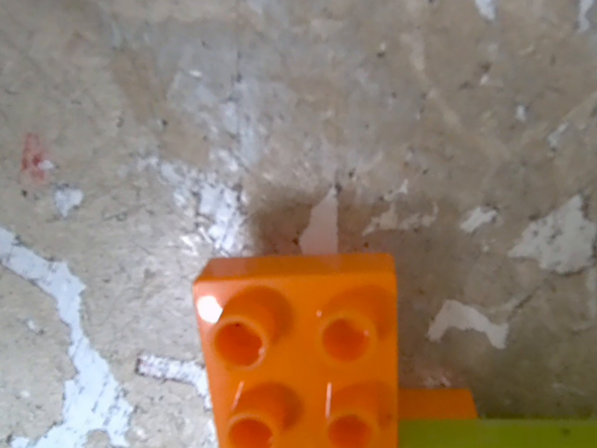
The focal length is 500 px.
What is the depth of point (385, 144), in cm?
8.9
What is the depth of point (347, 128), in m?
0.09
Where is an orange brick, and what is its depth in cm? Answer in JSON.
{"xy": [294, 316], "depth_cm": 7.9}
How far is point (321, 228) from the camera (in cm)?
9.5
